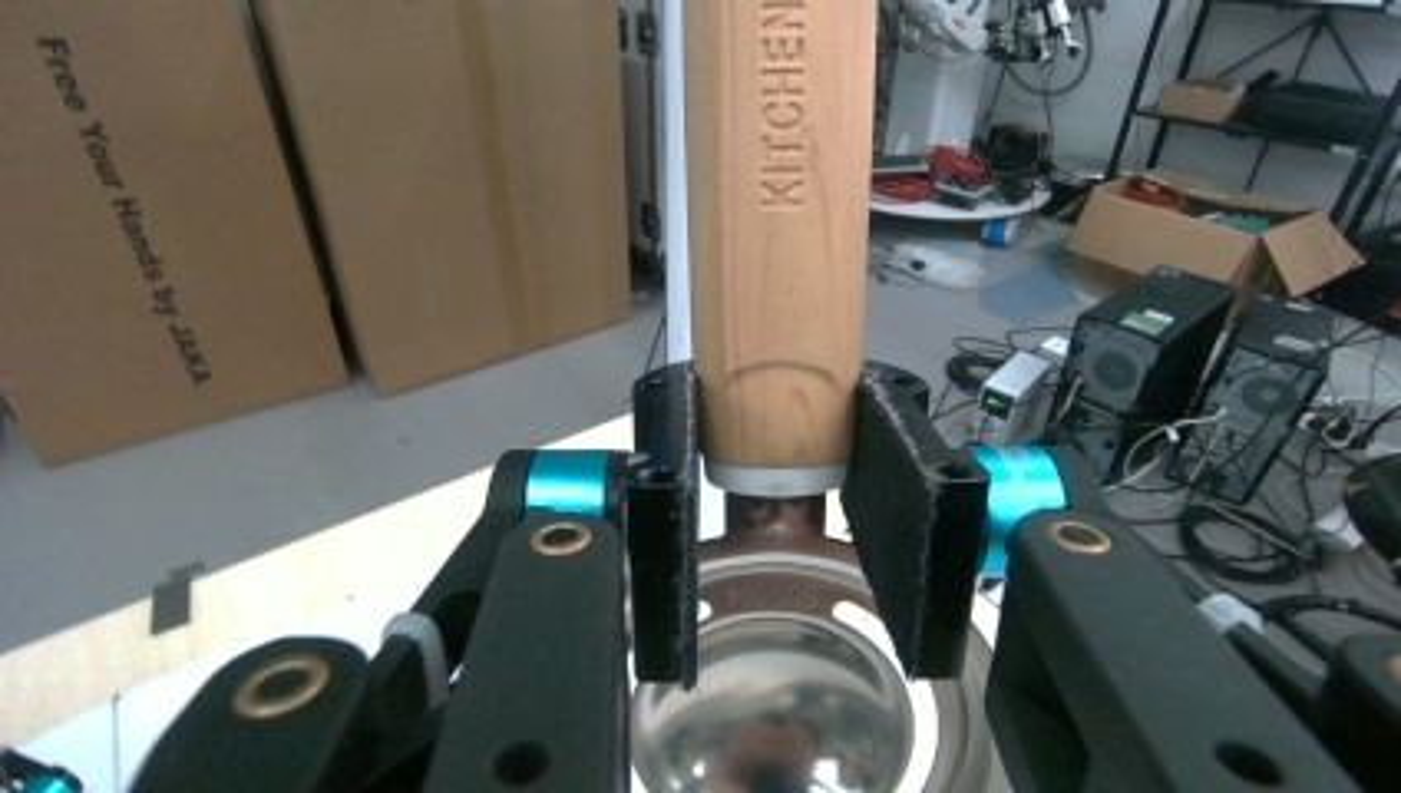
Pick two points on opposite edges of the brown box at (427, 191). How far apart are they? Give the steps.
Physical span ≈ 72.9 cm
Opposite edges: (316, 197), (623, 183)
Span in the image = √((623 - 316)² + (197 - 183)²) = 307 px
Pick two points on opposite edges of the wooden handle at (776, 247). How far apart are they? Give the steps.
Physical span ≈ 2.3 cm
Opposite edges: (692, 247), (864, 247)
Span in the image = 864 - 692 = 172 px
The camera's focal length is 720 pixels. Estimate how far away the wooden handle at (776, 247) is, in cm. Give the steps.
Distance from the camera = focal length · physical span / span in the image = 720 · 2.3 / 172 = 9.6 cm
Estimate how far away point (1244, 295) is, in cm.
169.9
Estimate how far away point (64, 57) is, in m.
1.22
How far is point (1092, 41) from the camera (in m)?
2.70
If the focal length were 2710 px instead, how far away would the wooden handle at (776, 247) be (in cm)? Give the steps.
Distance from the camera = focal length · physical span / span in the image = 2710 · 2.3 / 172 = 36.2 cm
